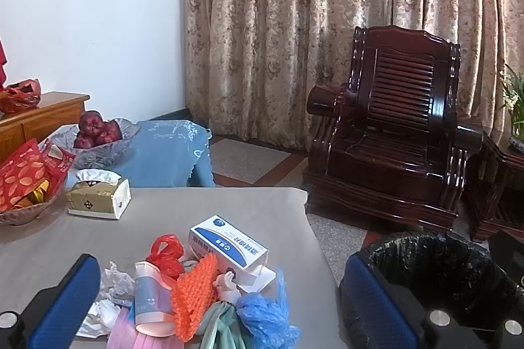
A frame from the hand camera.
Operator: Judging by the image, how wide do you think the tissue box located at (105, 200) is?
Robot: 71 millimeters
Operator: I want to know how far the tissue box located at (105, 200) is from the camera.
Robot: 559 millimeters
